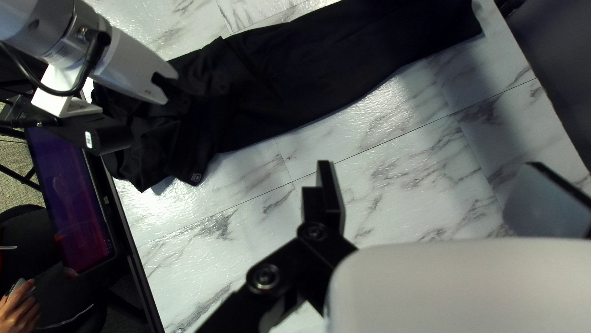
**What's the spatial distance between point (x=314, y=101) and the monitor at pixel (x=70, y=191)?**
It comes to 50.5 cm.

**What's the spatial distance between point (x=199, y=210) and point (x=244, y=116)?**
It comes to 18.7 cm.

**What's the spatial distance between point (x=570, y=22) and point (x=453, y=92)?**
It comes to 18.1 cm.

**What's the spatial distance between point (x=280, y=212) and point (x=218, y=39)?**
It comes to 33.4 cm.

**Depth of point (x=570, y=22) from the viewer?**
Estimated at 50.8 cm.

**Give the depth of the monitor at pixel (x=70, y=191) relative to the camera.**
Looks like 62.4 cm.

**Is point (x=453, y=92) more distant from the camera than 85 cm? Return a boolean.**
false

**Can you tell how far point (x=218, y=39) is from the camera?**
Its depth is about 59.5 cm.

